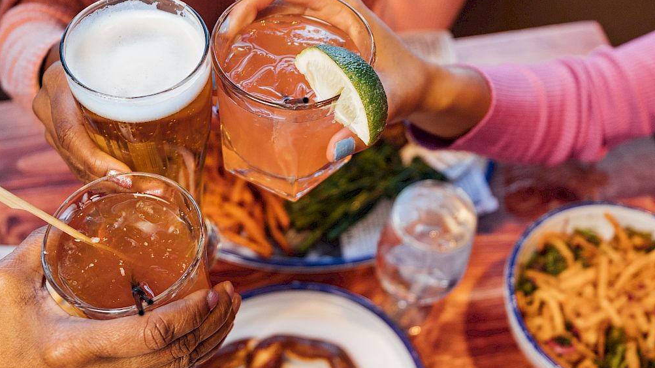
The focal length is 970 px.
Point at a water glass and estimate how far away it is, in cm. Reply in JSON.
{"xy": [424, 248], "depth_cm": 64.5}
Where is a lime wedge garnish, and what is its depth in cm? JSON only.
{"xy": [349, 88], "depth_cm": 48.5}
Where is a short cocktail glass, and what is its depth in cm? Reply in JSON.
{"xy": [277, 88], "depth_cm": 52.5}
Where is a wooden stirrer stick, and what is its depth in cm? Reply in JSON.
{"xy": [27, 207], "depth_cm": 48.2}
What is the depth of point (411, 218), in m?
0.673
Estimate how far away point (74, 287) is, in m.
0.494
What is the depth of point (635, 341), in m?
0.643
